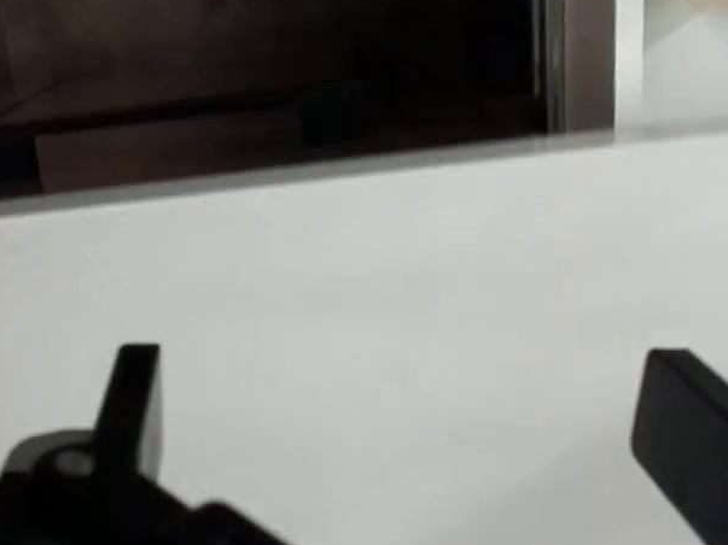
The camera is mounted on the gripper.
Where along the depth axis is the spot at (7, 384), counting from the camera, in cm? Tell me briefly. 44 cm.
Am I right that the spot at (134, 30) is closer to the camera than the spot at (455, 361), or not? Yes or no? No
Depth reading at the spot at (613, 492), in cm? Tell me briefly. About 50 cm.
